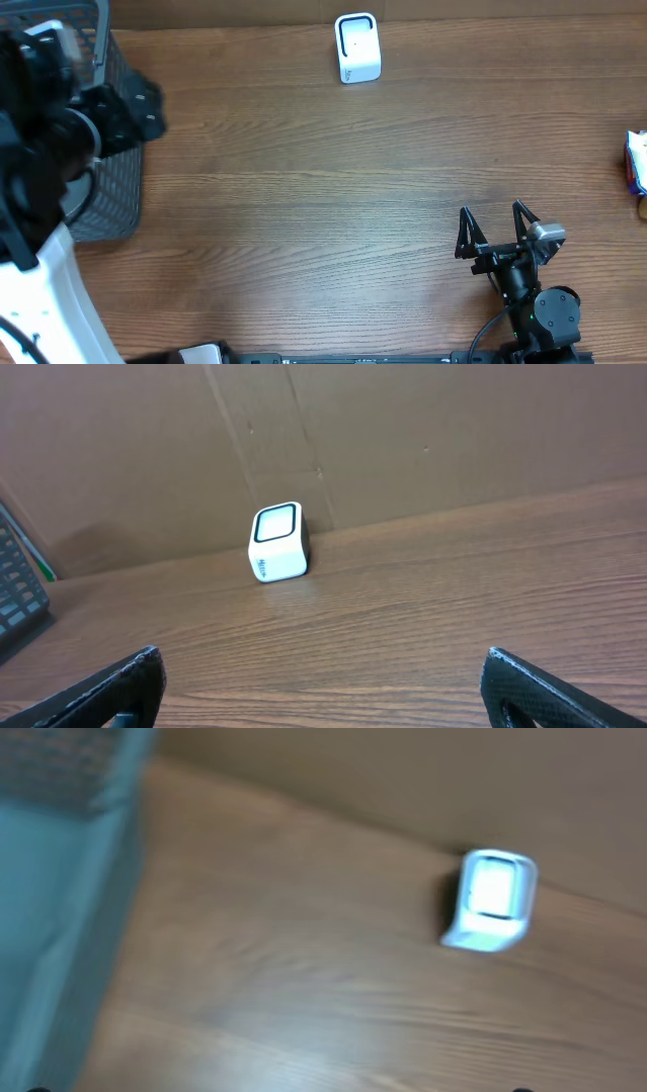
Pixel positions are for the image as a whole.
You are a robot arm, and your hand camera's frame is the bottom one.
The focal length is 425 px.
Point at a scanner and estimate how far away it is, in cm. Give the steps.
Location: (488, 899)
Edge pixels: (479, 950), (506, 851)
Apparent size = sqrt((506 - 479)^2 + (950 - 851)^2) = 103 px
Physical size: about 14.0 cm
Distance = focal length * physical size / apparent size = 425 * 14.0 / 103 = 57.8 cm
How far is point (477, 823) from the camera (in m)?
0.625
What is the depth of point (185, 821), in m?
0.621
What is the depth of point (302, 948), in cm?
58.7
